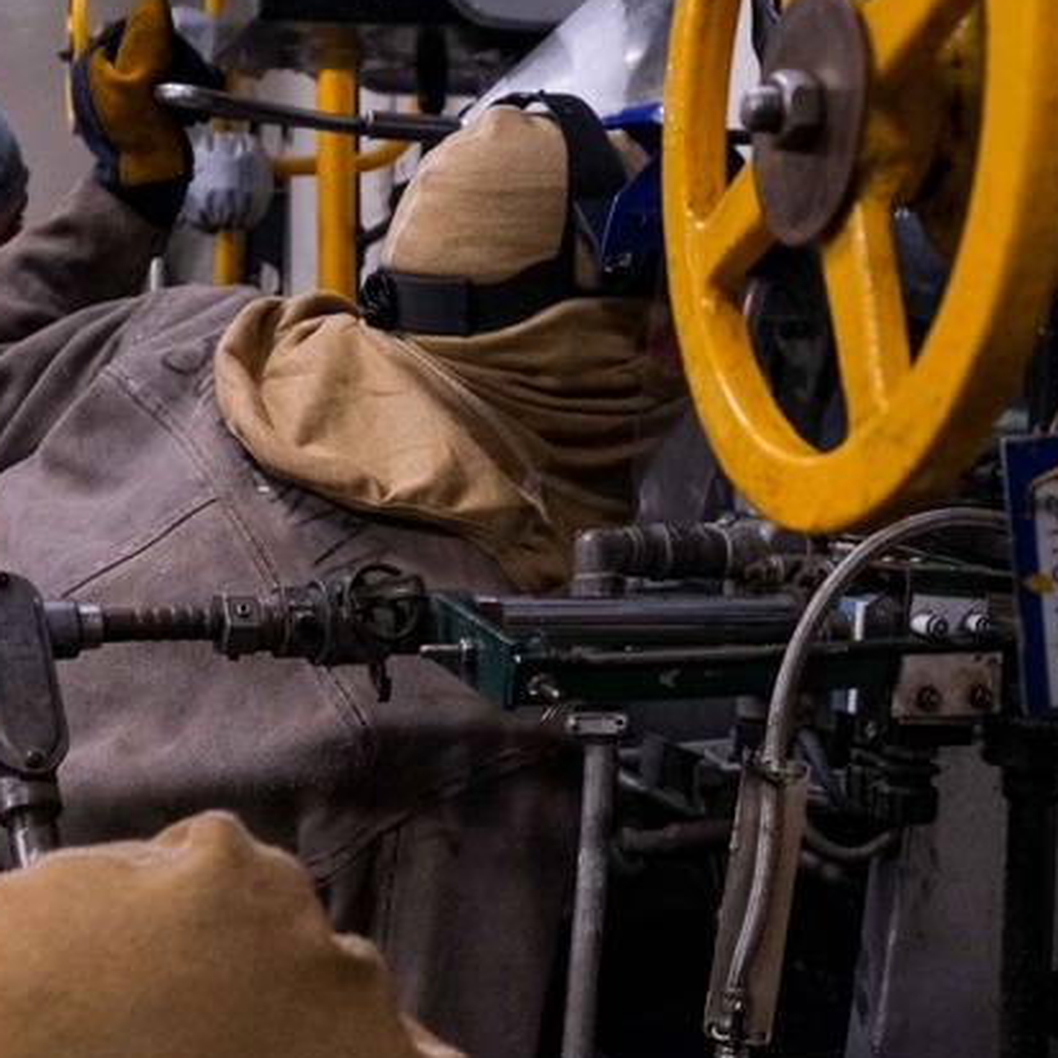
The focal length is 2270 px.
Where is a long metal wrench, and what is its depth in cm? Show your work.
Position in the image: (303, 116)
Opposite edges: (157, 98), (457, 131)
Apparent size = √((457 − 157)² + (131 − 98)²) = 302 px
Physical size ≈ 27.8 cm
Depth = focal length × physical size ÷ apparent size = 2270 × 27.8 ÷ 302 = 209.0 cm
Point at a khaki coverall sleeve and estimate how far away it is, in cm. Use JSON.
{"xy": [26, 344], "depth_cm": 194.6}
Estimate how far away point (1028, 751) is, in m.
1.273
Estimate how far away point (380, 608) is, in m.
1.459
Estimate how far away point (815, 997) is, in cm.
173.3
